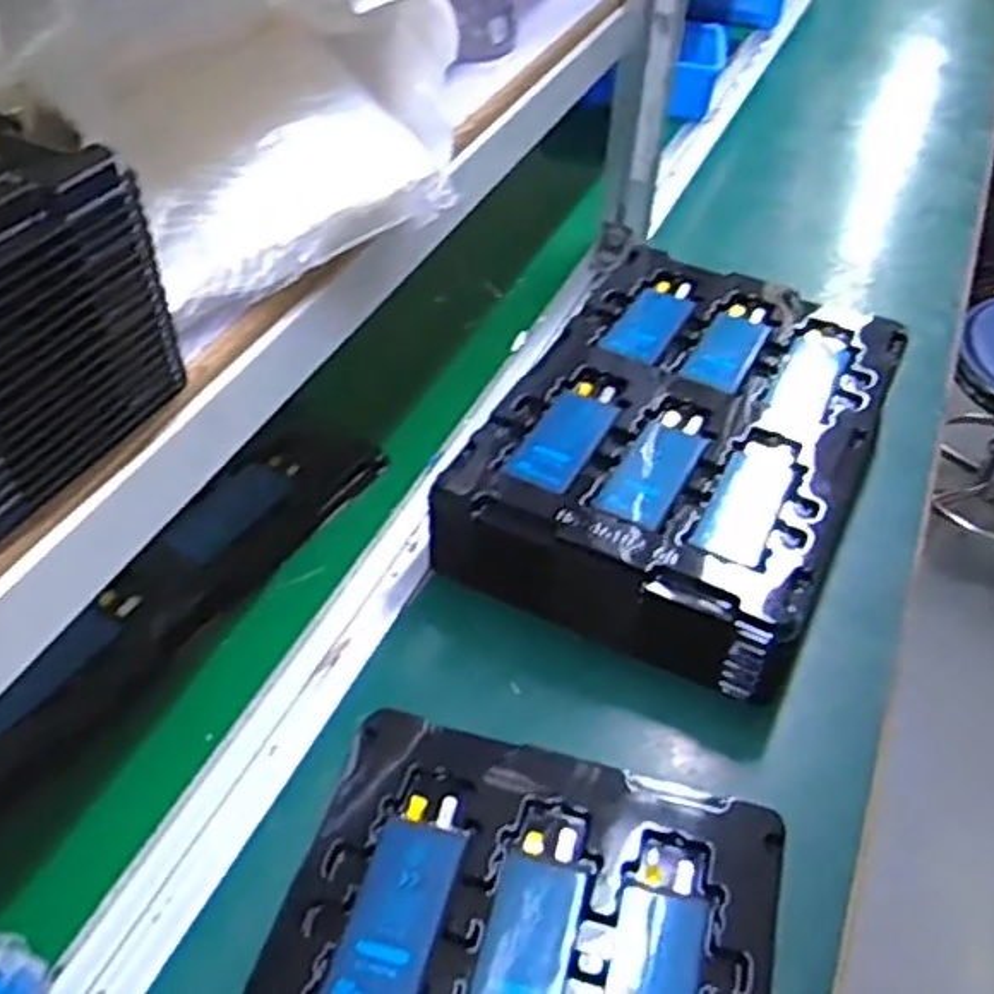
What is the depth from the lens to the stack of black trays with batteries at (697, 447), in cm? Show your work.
Edges: (735, 273), (593, 640)
Actual size parallel to the image plane ≈ 27.7 cm
Size in the image = √((735 - 593)² + (640 - 273)²) = 394 px
Focal length ≈ 990 px
Depth = focal length × actual size / size in the image = 990 × 27.7 / 394 = 69.6 cm
